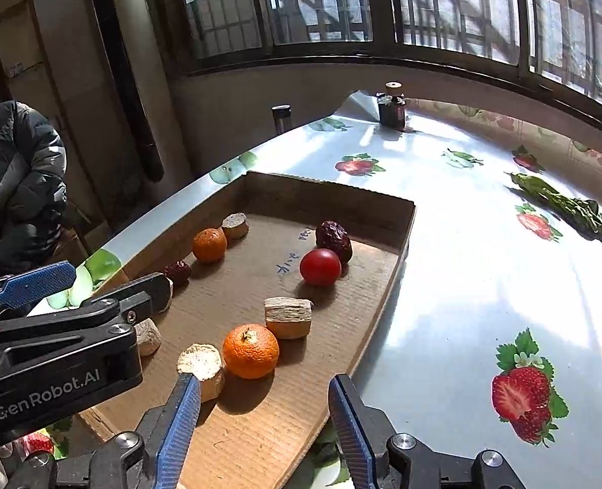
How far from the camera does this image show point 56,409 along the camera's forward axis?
0.179ft

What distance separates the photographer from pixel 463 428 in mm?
150

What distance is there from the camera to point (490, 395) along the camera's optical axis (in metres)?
0.164

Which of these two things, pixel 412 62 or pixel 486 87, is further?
pixel 412 62

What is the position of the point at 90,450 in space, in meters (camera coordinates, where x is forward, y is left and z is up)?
(0.141, 0.142, -0.135)

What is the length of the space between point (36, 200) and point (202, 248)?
926 millimetres

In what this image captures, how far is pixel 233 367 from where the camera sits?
17.6 centimetres

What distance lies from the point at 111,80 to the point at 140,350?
1.957 meters

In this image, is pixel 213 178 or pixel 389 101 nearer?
pixel 213 178

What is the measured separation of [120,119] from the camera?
160.0 centimetres

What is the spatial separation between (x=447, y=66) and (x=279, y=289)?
1.252 m

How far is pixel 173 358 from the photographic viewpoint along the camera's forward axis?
202 mm

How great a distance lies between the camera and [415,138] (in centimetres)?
55.6

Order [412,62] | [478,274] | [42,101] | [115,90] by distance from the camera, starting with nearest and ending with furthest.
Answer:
[478,274], [412,62], [42,101], [115,90]

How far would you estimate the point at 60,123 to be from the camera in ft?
4.347

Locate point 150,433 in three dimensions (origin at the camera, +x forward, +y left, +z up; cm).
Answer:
(6.8, 4.2, -5.2)

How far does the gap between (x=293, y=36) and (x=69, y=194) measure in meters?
1.577

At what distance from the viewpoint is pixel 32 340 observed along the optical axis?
0.062 m

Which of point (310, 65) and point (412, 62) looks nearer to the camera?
point (412, 62)

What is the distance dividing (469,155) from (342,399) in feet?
1.788

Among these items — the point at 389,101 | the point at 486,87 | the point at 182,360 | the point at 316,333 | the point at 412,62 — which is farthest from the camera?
the point at 412,62

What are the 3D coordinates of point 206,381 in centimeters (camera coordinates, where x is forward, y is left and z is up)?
(16.5, 5.6, -8.0)

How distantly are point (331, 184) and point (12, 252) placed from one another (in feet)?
3.174
